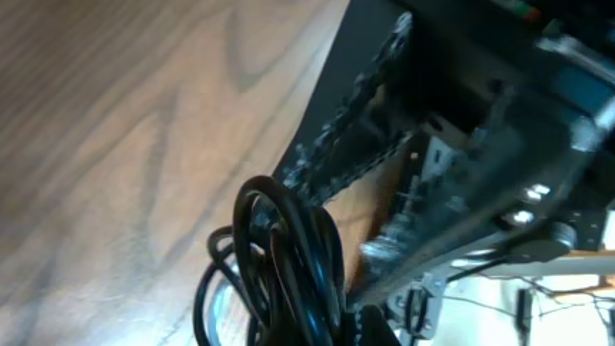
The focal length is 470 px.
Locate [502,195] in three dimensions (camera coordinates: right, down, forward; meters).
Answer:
(0.048, 0.006, 0.112)

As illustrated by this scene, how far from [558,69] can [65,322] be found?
22.7 cm

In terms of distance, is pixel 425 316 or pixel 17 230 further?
pixel 425 316

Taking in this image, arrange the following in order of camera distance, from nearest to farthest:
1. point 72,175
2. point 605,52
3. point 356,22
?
1. point 605,52
2. point 356,22
3. point 72,175

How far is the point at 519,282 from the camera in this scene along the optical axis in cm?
246.3

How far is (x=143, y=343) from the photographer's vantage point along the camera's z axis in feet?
0.80

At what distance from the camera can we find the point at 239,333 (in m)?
0.28

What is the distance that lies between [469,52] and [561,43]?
0.02m

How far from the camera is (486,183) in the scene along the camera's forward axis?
11.3cm

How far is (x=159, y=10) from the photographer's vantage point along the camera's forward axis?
0.29 m

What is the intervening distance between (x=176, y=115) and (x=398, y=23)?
7.27 inches

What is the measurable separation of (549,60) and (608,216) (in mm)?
219

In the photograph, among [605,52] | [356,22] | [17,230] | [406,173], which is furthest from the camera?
[406,173]

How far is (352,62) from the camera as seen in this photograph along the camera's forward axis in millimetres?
133

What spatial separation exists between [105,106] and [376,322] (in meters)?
0.22

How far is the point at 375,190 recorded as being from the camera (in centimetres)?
40.1

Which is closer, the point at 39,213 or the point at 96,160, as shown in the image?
the point at 39,213

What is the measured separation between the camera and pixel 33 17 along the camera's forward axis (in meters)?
0.24

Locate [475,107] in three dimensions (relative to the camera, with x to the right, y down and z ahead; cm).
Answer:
(5.3, -2.0, 14.3)

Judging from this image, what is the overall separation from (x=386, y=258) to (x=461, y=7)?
0.07 m

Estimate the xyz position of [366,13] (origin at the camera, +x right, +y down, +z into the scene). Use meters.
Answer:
(0.017, -0.046, 0.132)

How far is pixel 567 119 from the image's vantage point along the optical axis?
10.2 centimetres

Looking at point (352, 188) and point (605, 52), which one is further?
point (352, 188)
